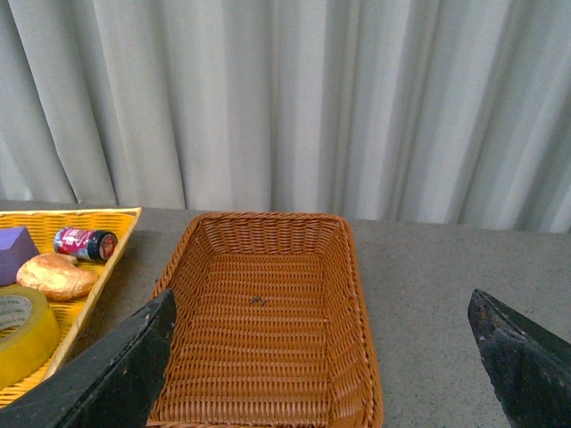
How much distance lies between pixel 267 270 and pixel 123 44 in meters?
0.41

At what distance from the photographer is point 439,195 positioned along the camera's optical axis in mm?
660

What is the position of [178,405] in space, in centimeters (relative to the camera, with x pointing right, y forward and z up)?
(-10.6, 34.8, -18.4)

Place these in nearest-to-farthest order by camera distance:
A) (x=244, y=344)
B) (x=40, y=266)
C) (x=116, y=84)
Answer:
(x=244, y=344) < (x=40, y=266) < (x=116, y=84)

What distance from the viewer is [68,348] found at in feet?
1.21

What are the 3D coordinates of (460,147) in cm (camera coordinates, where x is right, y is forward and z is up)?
(29.9, 60.5, 12.1)

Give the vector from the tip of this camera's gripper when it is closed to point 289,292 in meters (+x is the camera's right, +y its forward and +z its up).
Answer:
(-0.003, 0.389, -0.079)

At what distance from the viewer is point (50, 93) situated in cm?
58.1

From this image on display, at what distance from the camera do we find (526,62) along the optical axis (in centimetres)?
55.7

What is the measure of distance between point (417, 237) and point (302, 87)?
0.33 meters

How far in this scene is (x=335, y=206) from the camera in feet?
2.36

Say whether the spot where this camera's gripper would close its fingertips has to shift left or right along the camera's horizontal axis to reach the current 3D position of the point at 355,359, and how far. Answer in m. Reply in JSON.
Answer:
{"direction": "right", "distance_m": 0.062}

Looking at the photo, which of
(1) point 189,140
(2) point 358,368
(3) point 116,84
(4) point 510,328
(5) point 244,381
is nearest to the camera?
(4) point 510,328

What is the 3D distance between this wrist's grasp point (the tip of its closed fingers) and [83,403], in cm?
5.9

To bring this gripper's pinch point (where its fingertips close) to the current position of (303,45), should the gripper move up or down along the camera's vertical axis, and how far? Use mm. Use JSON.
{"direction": "up", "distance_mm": 290}

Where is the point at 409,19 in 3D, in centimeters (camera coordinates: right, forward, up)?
(18.0, 51.5, 29.1)

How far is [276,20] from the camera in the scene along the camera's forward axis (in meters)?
0.55

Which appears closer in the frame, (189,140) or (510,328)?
(510,328)

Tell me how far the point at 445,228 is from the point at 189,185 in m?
0.50

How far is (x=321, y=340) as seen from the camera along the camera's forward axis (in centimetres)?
42.1

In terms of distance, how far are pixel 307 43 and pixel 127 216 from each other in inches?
15.73

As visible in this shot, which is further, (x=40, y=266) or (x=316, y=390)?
(x=40, y=266)

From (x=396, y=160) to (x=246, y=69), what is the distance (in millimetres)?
307

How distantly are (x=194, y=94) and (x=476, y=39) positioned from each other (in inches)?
17.85

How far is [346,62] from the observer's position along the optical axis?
0.58 meters

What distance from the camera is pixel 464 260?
57.6 cm

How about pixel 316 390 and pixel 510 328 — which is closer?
pixel 510 328
